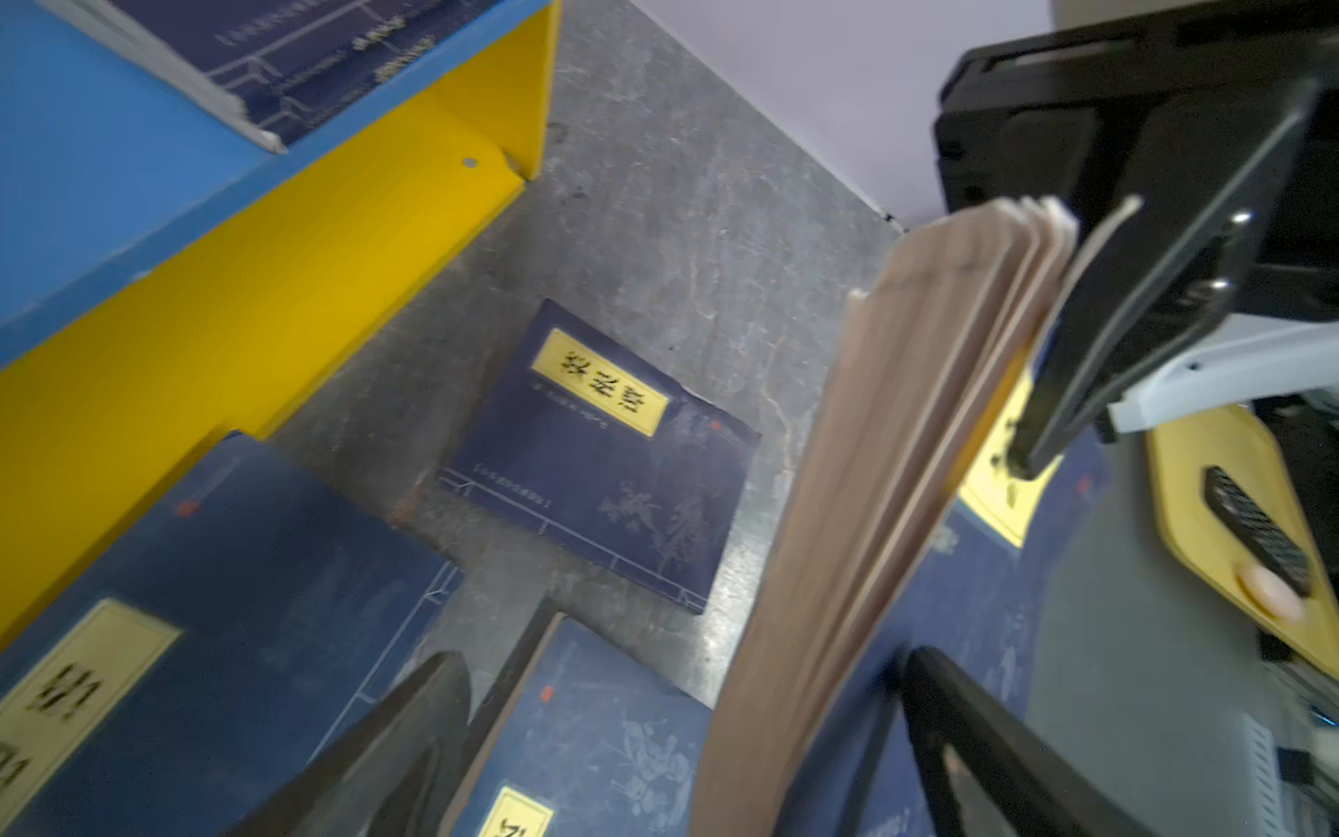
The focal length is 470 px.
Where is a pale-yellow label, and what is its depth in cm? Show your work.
Pixel: (569, 364)
Endpoints: (542, 346), (661, 418)
Apparent span = sqrt((661 - 542)^2 + (418 - 346)^2) = 139 px
Actual span ≈ 9.6 cm
Depth = focal length * actual span / apparent span = 470 * 9.6 / 139 = 32.5 cm
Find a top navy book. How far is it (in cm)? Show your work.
Pixel: (597, 455)
Endpoints: (492, 389), (728, 530)
Apparent span = sqrt((728 - 492)^2 + (530 - 389)^2) = 275 px
Actual span ≈ 18.9 cm
Depth = focal length * actual span / apparent span = 470 * 18.9 / 275 = 32.3 cm
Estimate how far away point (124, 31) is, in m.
0.158
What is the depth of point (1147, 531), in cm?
51.8
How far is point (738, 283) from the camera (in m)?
0.437
